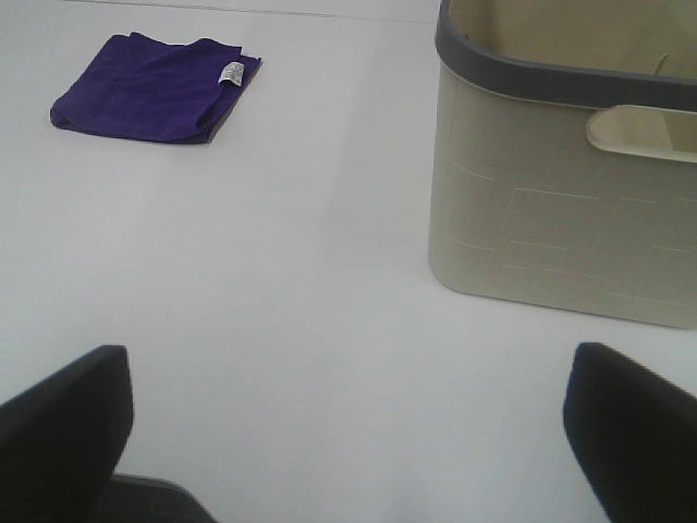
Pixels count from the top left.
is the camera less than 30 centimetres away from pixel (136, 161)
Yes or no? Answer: No.
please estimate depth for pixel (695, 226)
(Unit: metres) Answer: 0.320
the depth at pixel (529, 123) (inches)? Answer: 11.0
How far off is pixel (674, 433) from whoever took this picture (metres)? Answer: 0.088
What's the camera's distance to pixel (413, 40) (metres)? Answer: 0.675
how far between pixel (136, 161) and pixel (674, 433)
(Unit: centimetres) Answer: 51.5
